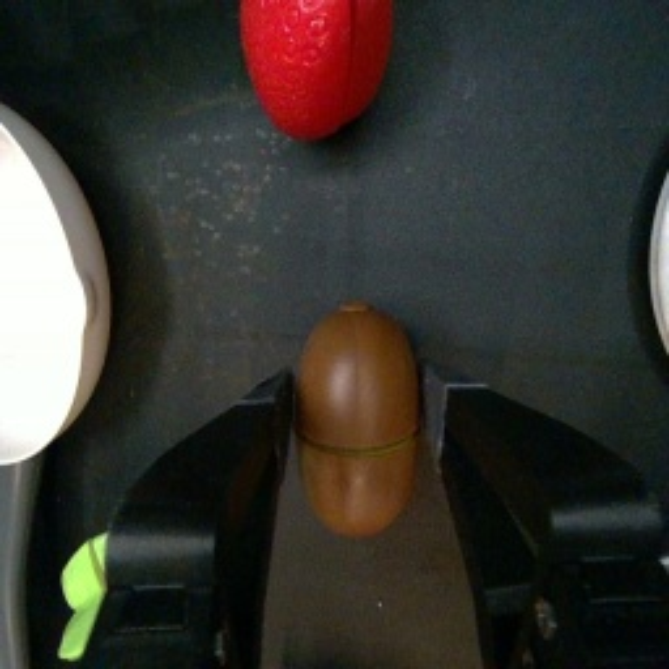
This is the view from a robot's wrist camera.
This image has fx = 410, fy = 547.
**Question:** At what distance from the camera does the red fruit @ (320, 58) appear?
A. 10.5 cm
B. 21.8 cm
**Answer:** A. 10.5 cm

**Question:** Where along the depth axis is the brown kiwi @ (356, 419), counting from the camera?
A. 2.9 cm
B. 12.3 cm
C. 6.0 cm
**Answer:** B. 12.3 cm

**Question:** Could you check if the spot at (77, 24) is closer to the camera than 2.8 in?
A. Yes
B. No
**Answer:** B. No

